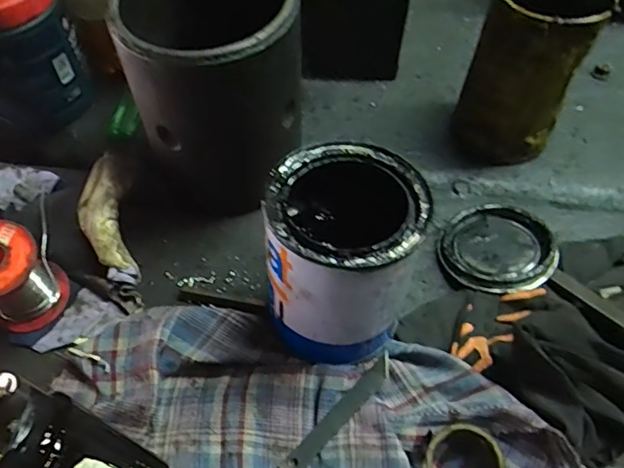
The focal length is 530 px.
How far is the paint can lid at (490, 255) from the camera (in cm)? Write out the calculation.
Endpoints: (436, 251), (559, 251)
Actual size ≈ 8.4 cm
Size in pixels = 559 − 436 = 123 px
Distance from the camera = focal length × actual size / size in pixels = 530 × 8.4 / 123 = 36.2 cm
